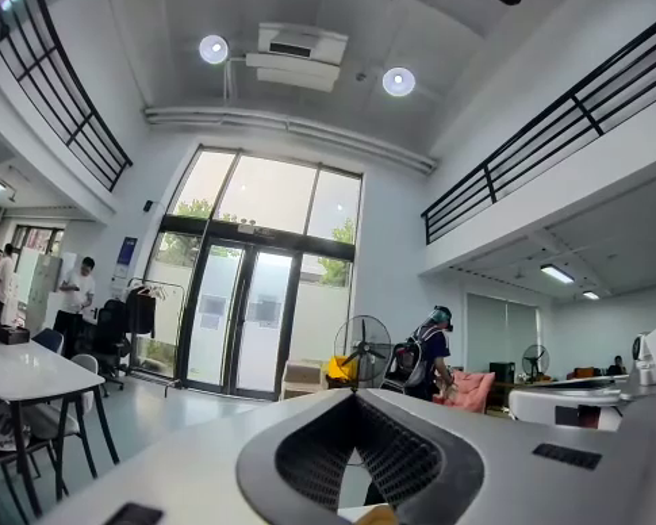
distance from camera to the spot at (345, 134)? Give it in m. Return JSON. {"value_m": 3.69}
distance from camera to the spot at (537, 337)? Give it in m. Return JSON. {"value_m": 3.65}
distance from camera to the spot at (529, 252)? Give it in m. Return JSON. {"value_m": 2.35}
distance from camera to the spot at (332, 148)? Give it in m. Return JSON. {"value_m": 4.02}
